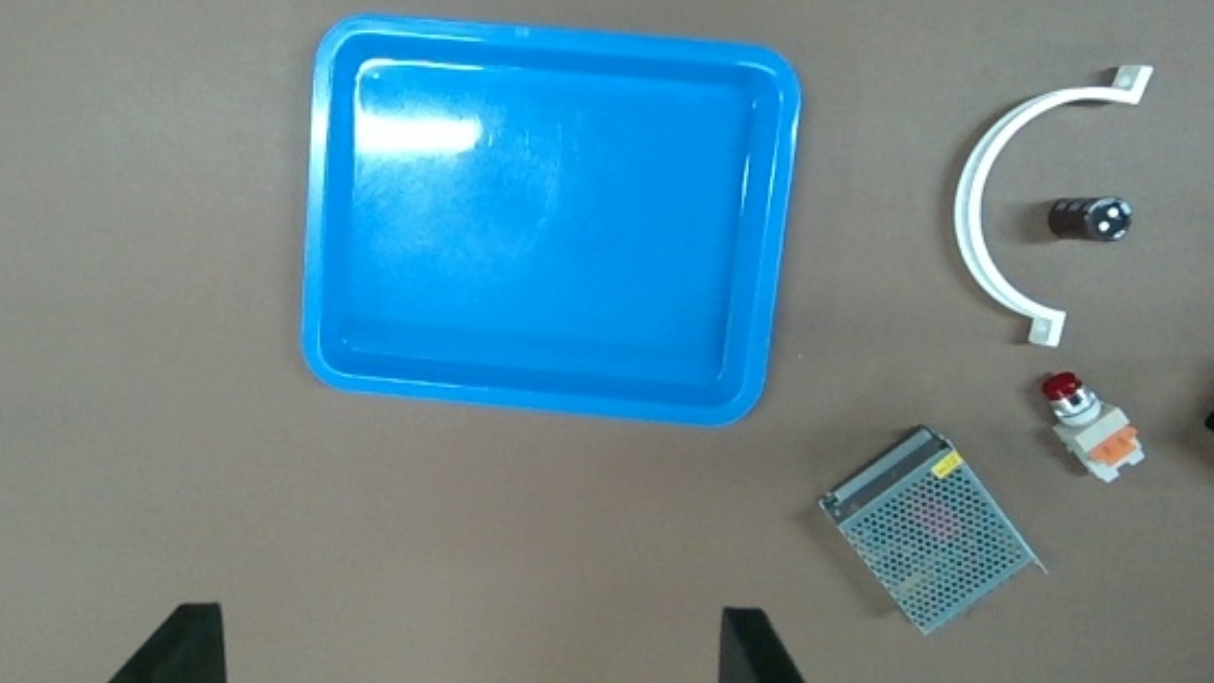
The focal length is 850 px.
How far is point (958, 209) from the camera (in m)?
0.590
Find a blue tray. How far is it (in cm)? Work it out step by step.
Position in the image: (549, 207)
Opposite edges: (310, 195), (782, 240)
Size in the image = √((782 − 310)² + (240 − 195)²) = 474 px
Physical size ≈ 33.4 cm
Distance from the camera = focal length × physical size / size in the image = 850 × 33.4 / 474 = 59.9 cm
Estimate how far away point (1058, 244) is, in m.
0.606
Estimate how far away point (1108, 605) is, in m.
0.647
